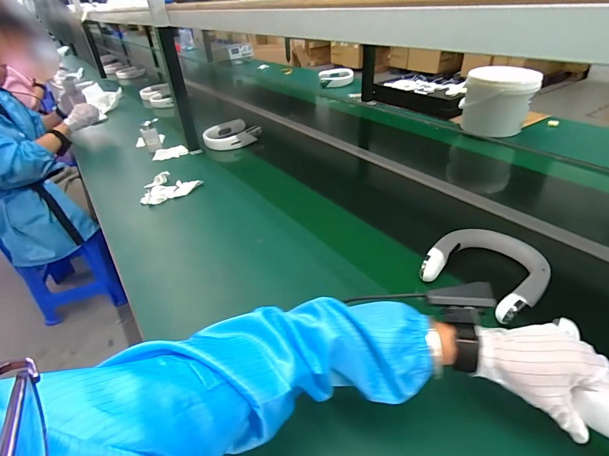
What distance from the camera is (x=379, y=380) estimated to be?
1.157 feet

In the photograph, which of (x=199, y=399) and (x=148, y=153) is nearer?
(x=199, y=399)

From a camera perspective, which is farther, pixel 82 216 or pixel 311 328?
pixel 82 216

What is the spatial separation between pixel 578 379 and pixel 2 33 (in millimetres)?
2535

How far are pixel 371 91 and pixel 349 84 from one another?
38.2cm

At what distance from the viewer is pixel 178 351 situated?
28.8 centimetres

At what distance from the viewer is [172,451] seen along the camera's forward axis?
22.5 centimetres

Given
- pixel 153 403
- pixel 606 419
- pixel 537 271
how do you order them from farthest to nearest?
1. pixel 537 271
2. pixel 606 419
3. pixel 153 403

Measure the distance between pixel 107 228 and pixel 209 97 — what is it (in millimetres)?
1422

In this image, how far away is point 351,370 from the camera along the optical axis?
0.36m

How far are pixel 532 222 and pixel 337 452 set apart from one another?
2.183ft

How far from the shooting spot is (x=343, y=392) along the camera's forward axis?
46.2 cm

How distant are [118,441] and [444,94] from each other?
1.69 meters

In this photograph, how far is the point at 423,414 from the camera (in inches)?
16.98

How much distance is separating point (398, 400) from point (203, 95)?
2.11 meters

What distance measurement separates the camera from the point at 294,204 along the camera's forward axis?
1.00 meters

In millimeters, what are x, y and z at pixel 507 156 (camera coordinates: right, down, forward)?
(736, -260, 1206)

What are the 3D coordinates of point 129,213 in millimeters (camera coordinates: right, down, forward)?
(-477, -38, 908)

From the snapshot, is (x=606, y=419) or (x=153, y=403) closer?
(x=153, y=403)

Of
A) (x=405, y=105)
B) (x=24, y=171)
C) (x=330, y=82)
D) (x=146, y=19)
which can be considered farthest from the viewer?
(x=330, y=82)

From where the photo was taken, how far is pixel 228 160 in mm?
1276

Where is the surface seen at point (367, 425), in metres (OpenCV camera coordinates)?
(0.083, 0.262, 0.440)

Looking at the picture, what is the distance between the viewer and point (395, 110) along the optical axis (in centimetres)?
156.6
